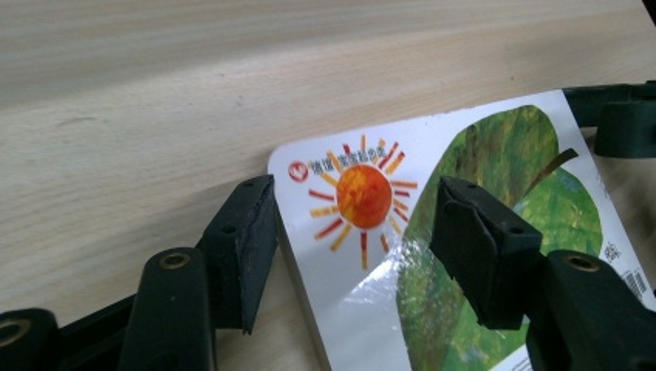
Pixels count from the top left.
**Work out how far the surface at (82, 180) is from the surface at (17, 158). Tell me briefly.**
About 0.015 m, straight-line.

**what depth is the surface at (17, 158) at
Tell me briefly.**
The surface at (17, 158) sits about 0.086 m away.

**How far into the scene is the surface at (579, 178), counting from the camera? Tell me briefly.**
Around 0.175 m.

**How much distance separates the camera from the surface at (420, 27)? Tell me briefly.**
It's 0.173 m away.

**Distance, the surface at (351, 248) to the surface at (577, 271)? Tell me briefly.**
Around 0.052 m, point to point.

